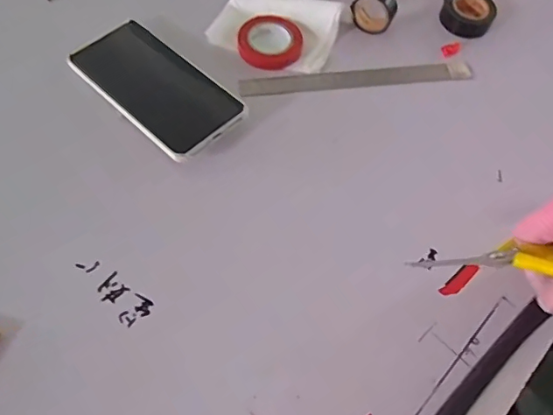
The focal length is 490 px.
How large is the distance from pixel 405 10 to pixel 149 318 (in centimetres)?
38.6

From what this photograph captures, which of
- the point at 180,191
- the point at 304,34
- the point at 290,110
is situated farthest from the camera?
the point at 304,34

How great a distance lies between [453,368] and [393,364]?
40 millimetres

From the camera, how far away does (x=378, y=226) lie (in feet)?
1.254

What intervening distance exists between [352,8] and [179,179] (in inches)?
9.61

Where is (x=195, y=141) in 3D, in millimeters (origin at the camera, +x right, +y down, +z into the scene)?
(-65, -53, 390)

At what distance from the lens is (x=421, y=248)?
37.6 cm

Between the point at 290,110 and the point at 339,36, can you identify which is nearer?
the point at 290,110

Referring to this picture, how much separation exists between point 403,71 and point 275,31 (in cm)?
12.7

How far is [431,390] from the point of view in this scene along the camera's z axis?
32.7 centimetres

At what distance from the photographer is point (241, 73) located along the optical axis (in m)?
0.447

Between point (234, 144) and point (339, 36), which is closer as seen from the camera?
point (234, 144)

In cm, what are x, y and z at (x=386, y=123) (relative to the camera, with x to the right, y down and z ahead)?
(9.5, -7.2, 41.9)

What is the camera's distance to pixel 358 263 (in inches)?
14.64

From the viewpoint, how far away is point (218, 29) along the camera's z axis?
47.3cm

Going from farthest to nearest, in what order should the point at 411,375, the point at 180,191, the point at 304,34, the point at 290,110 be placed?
the point at 304,34
the point at 290,110
the point at 180,191
the point at 411,375

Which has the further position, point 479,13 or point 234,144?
point 479,13

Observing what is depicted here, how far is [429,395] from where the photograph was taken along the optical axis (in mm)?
326

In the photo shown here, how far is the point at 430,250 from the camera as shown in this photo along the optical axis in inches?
14.72

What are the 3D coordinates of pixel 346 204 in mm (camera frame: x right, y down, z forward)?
(56, -2, 391)

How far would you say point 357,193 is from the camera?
39.3 cm

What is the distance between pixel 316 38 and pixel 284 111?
0.330ft

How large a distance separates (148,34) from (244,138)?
5.79 inches
